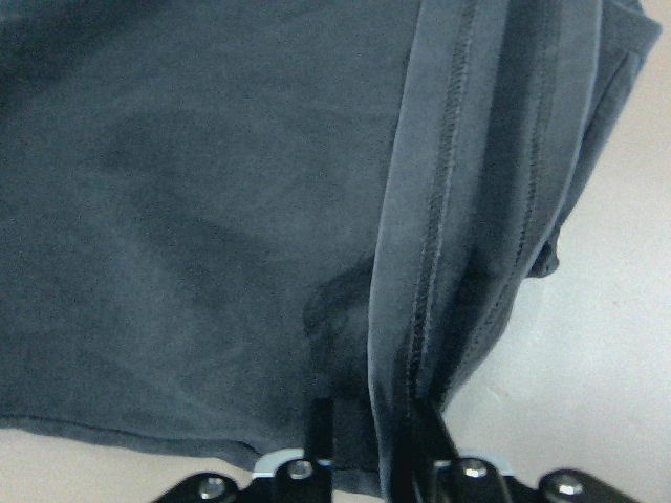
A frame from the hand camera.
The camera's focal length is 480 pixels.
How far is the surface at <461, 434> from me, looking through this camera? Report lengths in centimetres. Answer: Maybe 20.0 cm.
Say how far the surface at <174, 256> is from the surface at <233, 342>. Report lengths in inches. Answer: That's roughly 1.4 in.
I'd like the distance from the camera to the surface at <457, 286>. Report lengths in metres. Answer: The surface at <457, 286> sits about 0.173 m away.
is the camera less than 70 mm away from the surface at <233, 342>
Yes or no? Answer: No
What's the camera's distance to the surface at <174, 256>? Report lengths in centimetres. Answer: 16.4 cm, roughly.
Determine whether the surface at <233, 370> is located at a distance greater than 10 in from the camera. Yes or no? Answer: No
